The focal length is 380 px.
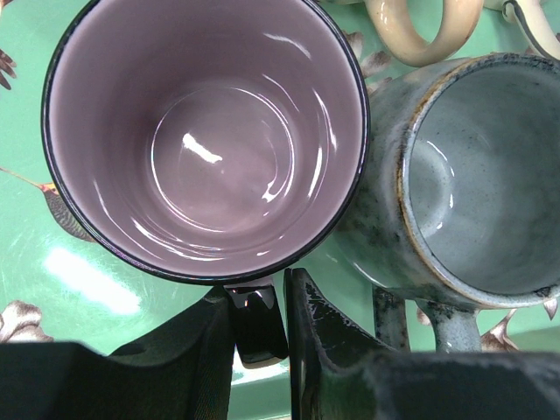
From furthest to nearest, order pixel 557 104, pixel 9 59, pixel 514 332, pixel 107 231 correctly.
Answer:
pixel 514 332
pixel 9 59
pixel 557 104
pixel 107 231

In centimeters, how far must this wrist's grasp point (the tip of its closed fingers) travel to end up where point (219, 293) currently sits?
3.5

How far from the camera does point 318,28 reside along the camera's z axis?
10.8 cm

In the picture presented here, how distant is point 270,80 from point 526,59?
3.21 inches

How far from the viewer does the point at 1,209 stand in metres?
0.176

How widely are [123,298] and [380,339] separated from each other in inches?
4.80

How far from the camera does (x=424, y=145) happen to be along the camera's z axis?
0.615ft

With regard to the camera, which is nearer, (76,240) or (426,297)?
(426,297)

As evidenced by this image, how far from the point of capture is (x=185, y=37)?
118 millimetres

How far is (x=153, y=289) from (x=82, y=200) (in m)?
0.095

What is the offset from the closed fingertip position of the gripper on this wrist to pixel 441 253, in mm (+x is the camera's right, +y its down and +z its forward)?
(85, -5, 37)

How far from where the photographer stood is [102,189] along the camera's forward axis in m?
0.109

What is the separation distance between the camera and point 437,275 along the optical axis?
110 mm

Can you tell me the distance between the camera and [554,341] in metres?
0.206

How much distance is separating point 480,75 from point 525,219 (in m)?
0.068

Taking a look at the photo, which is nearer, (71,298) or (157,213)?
(157,213)

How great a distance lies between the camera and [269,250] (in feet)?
0.365

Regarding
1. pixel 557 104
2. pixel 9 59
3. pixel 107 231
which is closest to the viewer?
pixel 107 231

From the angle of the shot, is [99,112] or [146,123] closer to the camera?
[99,112]

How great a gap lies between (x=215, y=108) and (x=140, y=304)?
10.4cm

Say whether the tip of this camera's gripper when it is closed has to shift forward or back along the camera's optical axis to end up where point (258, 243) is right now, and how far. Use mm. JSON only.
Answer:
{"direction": "back", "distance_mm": 30}

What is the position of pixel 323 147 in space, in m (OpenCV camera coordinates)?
(0.014, -0.021, 0.124)

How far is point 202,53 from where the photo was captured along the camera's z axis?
0.125 meters

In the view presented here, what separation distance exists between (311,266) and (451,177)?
85mm

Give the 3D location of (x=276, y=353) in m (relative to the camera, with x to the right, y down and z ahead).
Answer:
(-0.001, 0.046, 0.120)

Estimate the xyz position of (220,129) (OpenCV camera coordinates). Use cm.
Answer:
(-2.2, -3.0, 14.2)

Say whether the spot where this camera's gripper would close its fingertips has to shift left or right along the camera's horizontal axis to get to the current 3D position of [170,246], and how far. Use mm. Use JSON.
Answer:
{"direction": "left", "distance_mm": 28}
